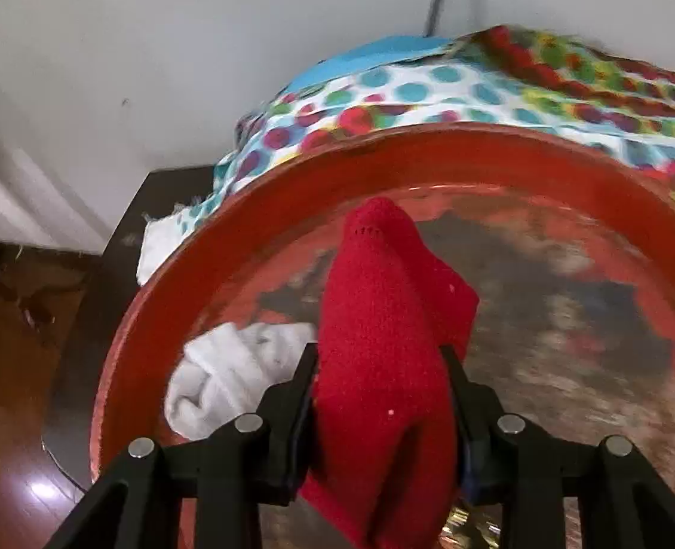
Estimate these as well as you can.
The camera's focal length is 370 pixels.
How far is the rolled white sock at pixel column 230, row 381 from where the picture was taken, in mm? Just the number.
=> 143
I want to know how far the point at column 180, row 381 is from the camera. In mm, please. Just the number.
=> 148
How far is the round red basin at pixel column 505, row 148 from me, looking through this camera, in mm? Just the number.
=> 178
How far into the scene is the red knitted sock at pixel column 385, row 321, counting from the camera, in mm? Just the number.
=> 90
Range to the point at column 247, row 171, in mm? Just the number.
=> 245
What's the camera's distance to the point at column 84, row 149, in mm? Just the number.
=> 575
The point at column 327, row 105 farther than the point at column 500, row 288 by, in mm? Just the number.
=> 75
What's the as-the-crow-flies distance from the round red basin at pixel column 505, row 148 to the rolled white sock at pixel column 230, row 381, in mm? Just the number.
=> 181
